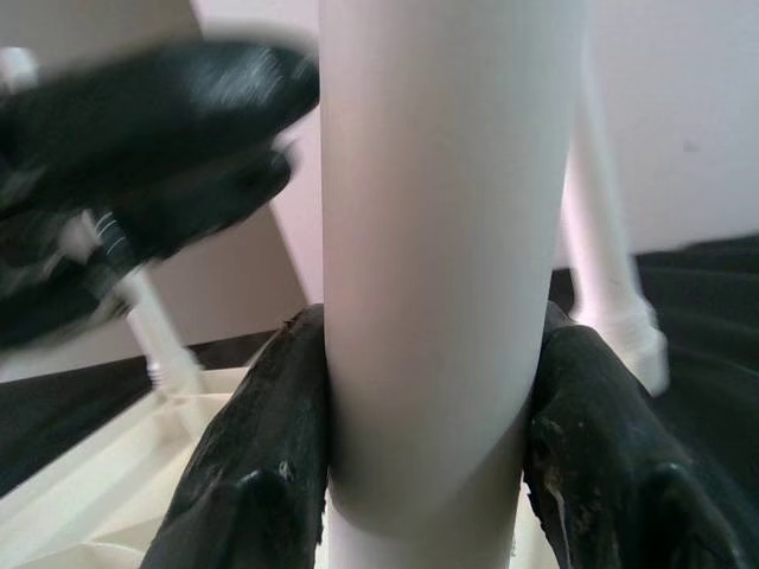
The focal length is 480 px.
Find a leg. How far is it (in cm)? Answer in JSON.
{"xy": [440, 238], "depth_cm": 5.9}
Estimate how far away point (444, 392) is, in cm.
6.4
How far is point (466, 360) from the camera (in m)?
0.06
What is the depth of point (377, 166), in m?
0.06
